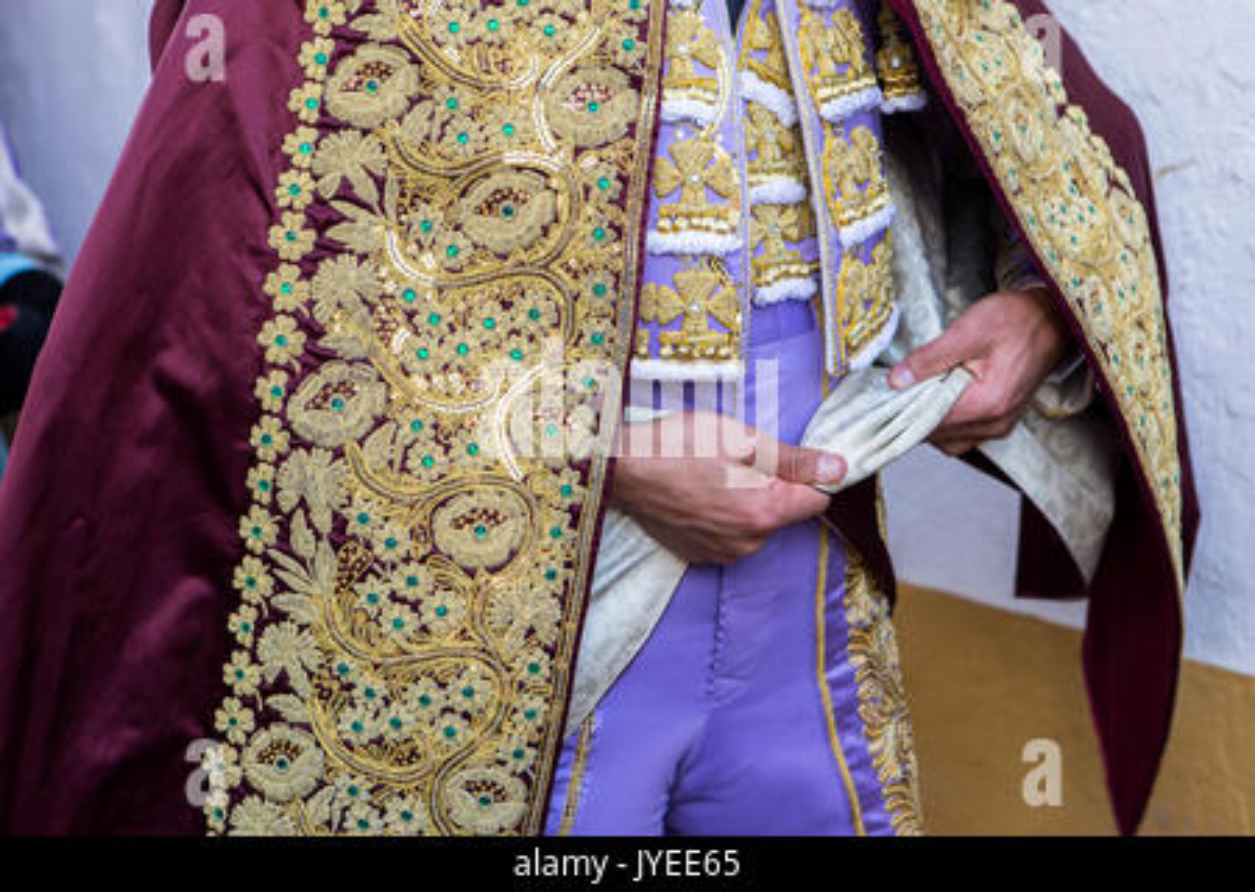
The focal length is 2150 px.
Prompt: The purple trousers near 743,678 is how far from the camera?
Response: 1.68 meters

